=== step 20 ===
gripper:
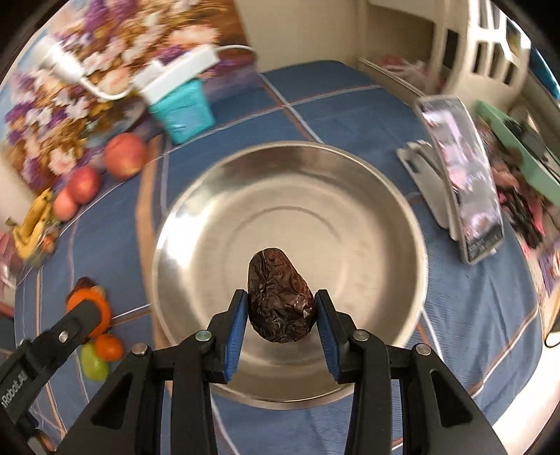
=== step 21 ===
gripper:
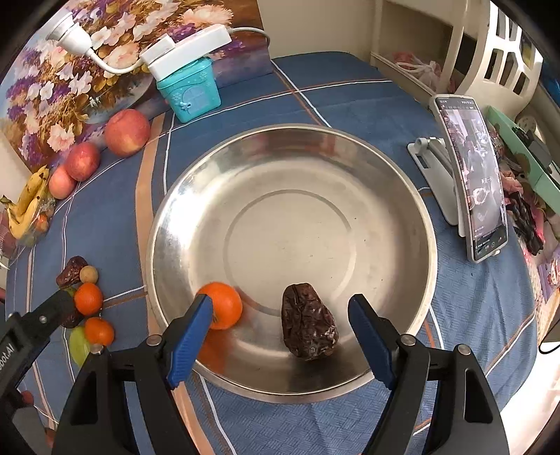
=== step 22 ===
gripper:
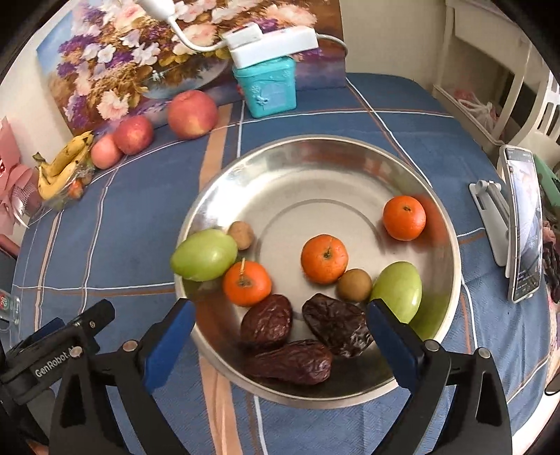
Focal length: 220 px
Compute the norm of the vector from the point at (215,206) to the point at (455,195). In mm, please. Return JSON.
{"estimate_mm": 264}

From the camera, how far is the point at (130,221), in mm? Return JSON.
{"estimate_mm": 228}

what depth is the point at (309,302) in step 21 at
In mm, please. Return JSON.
{"estimate_mm": 139}

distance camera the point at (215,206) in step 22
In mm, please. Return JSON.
{"estimate_mm": 192}

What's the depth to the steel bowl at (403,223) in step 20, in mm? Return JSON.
{"estimate_mm": 154}

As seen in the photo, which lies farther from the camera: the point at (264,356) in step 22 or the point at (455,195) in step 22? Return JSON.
{"estimate": "point at (455,195) in step 22"}

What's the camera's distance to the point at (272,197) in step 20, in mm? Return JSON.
{"estimate_mm": 214}

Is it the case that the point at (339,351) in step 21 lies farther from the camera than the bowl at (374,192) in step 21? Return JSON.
{"estimate": false}

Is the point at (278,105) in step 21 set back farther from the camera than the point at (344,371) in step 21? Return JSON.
{"estimate": true}

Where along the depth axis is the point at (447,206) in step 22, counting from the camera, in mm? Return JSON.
{"estimate_mm": 178}

